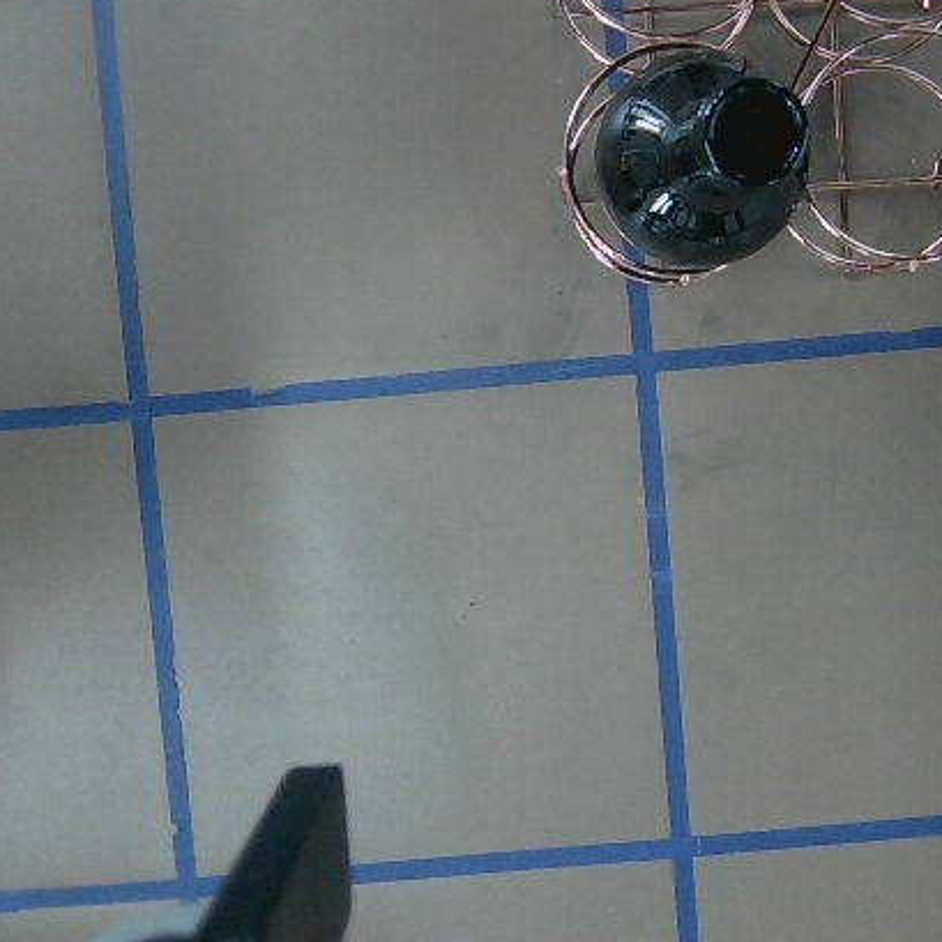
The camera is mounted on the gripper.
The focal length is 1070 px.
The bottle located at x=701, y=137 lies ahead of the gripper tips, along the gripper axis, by 11 cm.
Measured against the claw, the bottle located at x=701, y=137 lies right.
